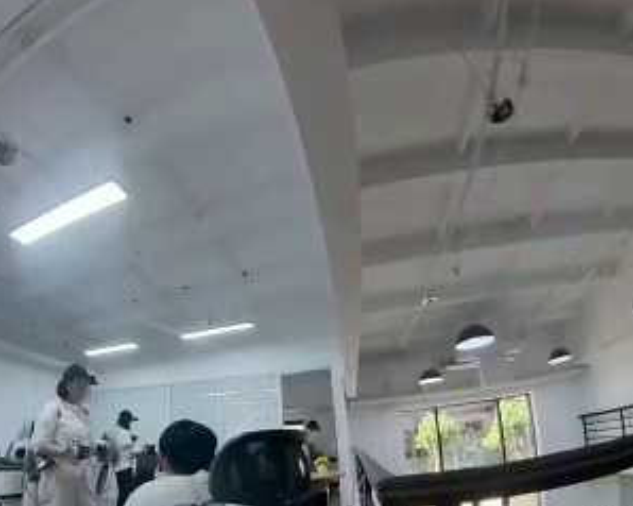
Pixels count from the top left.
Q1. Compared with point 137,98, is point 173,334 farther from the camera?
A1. yes

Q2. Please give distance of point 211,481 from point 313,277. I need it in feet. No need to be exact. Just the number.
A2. 16

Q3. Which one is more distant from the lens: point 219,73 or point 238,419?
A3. point 238,419

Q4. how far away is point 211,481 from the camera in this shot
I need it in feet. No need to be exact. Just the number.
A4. 2

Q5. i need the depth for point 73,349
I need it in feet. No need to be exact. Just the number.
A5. 15

